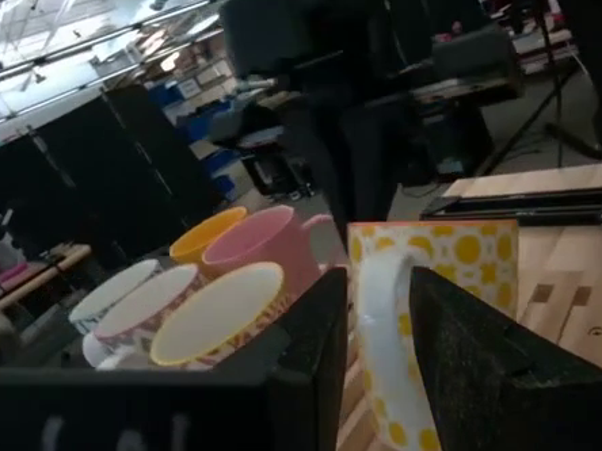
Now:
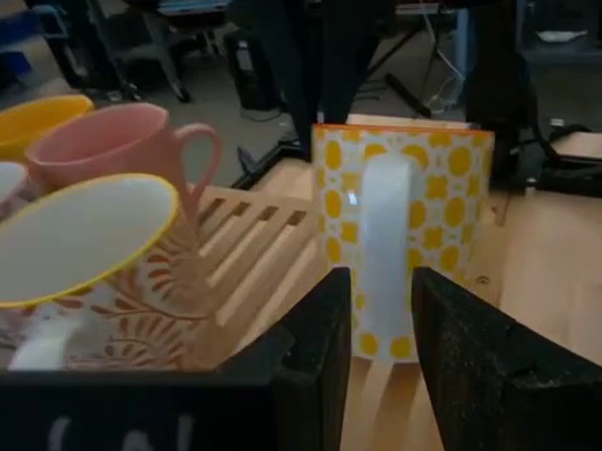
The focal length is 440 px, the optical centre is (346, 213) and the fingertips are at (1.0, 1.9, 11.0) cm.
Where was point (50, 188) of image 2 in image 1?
[210, 280]
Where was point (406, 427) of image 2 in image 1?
out of view
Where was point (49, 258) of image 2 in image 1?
[204, 331]
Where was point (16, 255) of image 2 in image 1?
[183, 330]
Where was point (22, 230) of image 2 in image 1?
[187, 313]
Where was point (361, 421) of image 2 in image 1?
out of view
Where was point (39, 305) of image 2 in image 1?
[189, 363]
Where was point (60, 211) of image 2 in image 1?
[210, 297]
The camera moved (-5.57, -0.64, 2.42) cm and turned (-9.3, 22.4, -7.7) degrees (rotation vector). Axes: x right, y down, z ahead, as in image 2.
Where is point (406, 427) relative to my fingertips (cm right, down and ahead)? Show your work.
In image 1: out of view, so can't triangulate
Depth ≈ 20.4 cm
Right of the camera = (x - centre x) × depth / focal length = (406 - 346) × 20.4 / 440 = 2.8 cm
Down from the camera = (y - centre y) × depth / focal length = (427 - 213) × 20.4 / 440 = 9.9 cm
Offset = (right, down, depth) - fingertips = (2.8, 9.9, 20.4) - (1.0, 1.9, 11.0) = (1.8, 8.0, 9.4) cm
Is that point where the fingertips would close? no
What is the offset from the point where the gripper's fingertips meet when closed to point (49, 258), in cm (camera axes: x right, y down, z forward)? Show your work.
In image 1: (204, 331)
Lens distortion: small
With the camera's turn undone = (204, 331) rotated by (9.3, -22.4, 7.7) degrees = (-32, 238)
Disparity in x = -32 - 49 = -81 px
Pixels from centre = -32 - 346 = -378 px
Depth = (focal length × move right - pixels from centre × move ahead) / disparity = (440 × (-5.57) - (-378) × 2.42) / (-81) = (-2450.8 - (-914.76)) / (-81) = -1536.04 / (-81) = 19.0 cm
Right of the camera ≈ -13.0 cm
Down from the camera ≈ 2.0 cm
Offset = (right, down, depth) - fingertips = (-13.0, 2.0, 19.0) - (1.0, 1.9, 11.0) = (-14.0, 0.1, 8.0) cm
Is that point where the fingertips would close? no
